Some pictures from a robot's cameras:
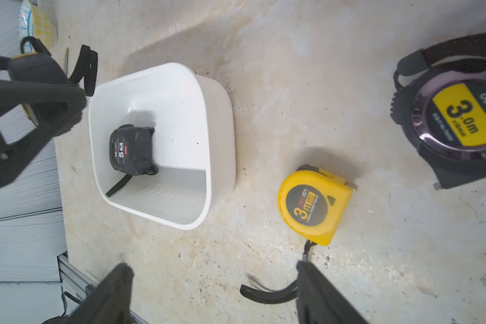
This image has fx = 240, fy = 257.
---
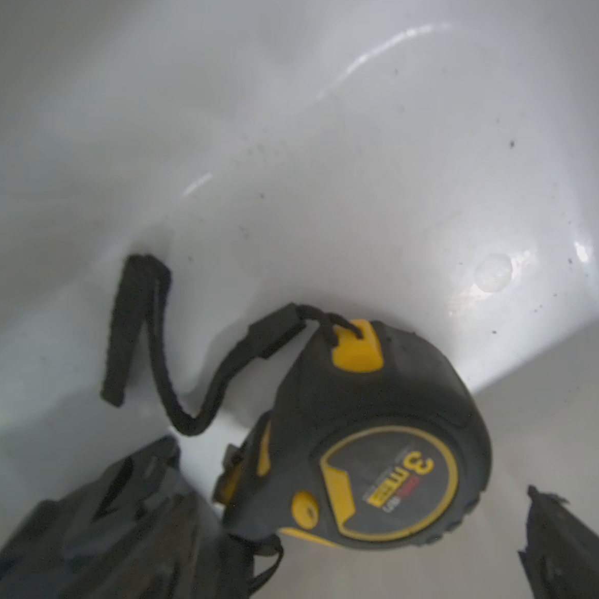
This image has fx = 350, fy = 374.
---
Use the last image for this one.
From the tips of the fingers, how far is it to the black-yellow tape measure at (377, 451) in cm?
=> roughly 2.3 centimeters
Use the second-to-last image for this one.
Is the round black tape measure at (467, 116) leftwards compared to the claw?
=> nope
